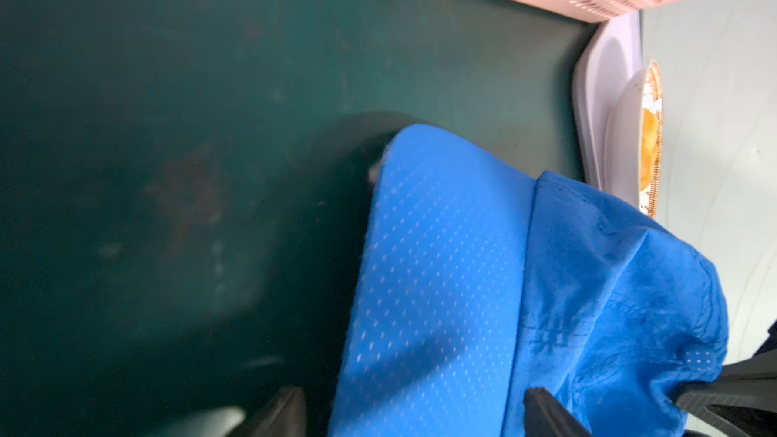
### Annotating this image, I draw a line starting at the blue baseball cap at column 523, row 284 and ending at the gripper. Does it head left or right?
A) right
B) left
B)

### The pink basket at column 605, row 6 would vanish from the frame earliest under a pan in which direction, right or left?
A) left
B) right
A)

